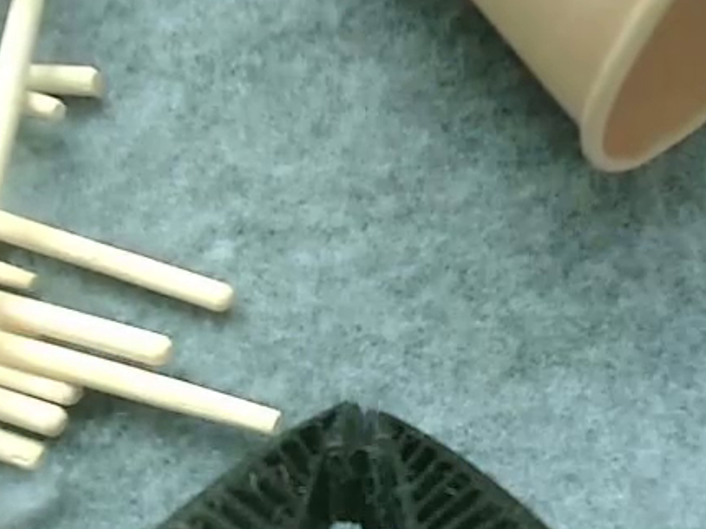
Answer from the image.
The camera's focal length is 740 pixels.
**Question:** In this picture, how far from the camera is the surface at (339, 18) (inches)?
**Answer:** 6.1

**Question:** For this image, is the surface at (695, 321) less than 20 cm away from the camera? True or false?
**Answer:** True

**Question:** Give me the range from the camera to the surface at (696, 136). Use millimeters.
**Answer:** 137

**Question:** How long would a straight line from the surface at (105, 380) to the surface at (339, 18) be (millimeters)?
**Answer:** 86

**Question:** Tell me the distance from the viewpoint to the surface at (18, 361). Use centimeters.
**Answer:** 14.5

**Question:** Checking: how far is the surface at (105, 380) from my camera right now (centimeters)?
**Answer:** 14.2

